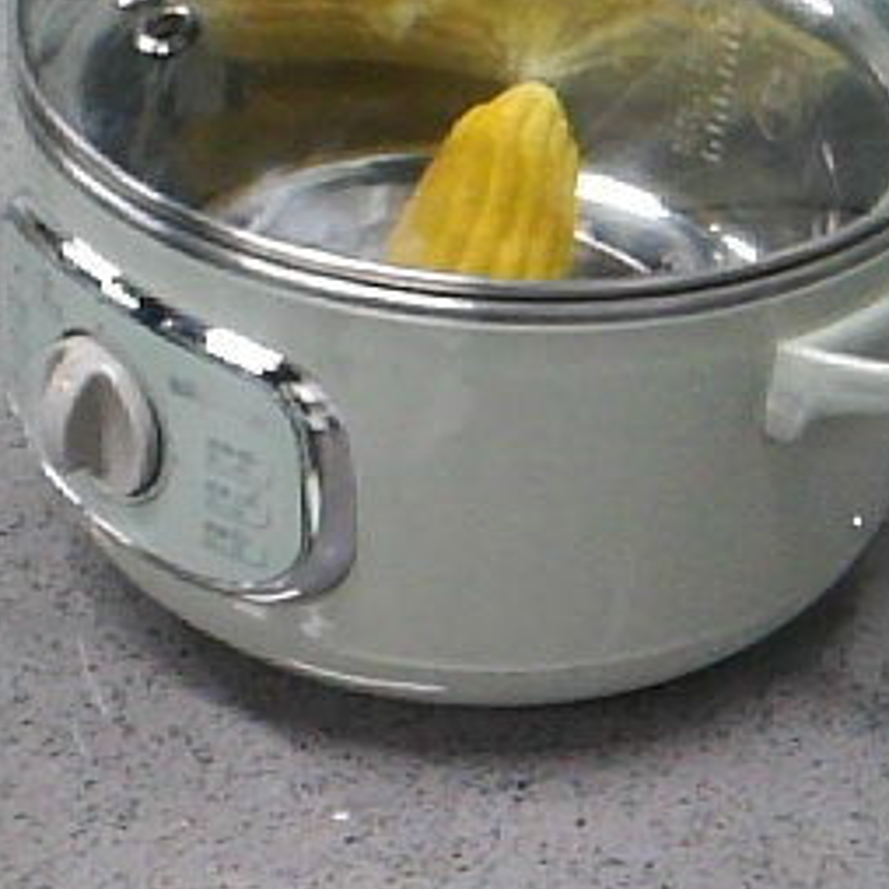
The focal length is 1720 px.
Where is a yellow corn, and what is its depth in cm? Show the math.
Location: (491, 211)
Edge pixels: (425, 172), (575, 185)
Size in the image = sqrt((575 - 425)^2 + (185 - 172)^2) = 151 px
Physical size ≈ 4.2 cm
Distance from the camera = focal length * physical size / size in the image = 1720 * 4.2 / 151 = 47.8 cm
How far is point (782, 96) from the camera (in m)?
0.477
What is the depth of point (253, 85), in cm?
50.1
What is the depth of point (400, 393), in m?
0.352
